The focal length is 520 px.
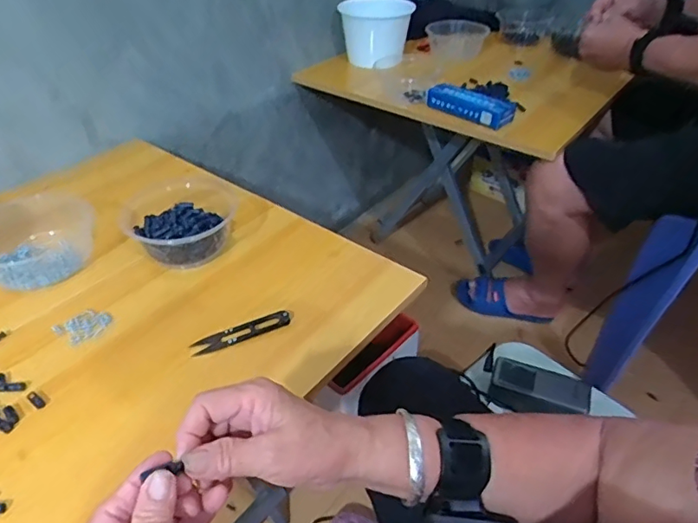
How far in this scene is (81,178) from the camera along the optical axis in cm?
74.1

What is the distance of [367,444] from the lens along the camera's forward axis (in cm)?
31.4

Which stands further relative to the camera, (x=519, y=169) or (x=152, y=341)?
(x=519, y=169)

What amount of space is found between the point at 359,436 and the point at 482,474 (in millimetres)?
89

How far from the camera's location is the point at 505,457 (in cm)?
34.6

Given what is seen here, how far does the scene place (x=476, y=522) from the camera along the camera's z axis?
326 millimetres

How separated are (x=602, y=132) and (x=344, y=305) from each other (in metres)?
0.553

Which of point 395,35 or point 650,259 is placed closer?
point 650,259

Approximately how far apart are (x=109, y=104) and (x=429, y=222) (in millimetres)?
767

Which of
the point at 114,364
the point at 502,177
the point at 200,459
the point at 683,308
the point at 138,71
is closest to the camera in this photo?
the point at 200,459

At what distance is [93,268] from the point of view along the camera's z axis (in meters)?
0.593

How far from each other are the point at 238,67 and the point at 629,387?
36.70 inches

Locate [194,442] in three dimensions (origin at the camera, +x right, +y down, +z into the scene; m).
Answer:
(-0.091, 0.107, 0.305)

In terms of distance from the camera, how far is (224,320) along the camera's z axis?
530 mm

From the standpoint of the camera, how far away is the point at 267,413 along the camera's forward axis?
30.8 centimetres

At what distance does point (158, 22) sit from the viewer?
0.782m

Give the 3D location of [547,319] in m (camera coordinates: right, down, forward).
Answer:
(0.408, 0.120, 1.058)

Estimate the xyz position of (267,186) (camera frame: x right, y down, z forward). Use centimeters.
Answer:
(-16.9, -15.5, 106.7)

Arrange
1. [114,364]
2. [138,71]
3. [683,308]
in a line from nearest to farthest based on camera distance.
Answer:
[114,364]
[138,71]
[683,308]

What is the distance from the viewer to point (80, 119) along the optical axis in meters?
0.753

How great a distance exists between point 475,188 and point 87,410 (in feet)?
3.635

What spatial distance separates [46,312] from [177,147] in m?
0.424
